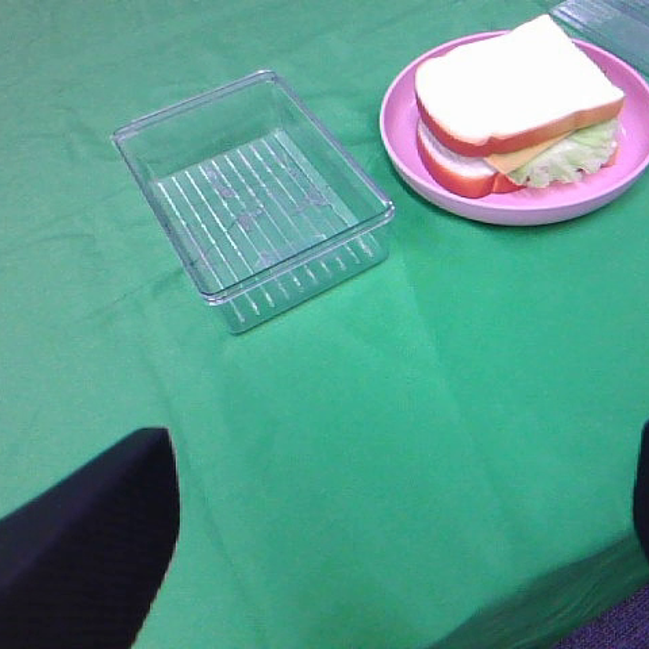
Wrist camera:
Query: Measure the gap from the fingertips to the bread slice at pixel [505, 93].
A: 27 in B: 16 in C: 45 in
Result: B
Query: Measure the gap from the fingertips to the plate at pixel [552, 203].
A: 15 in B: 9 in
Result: A
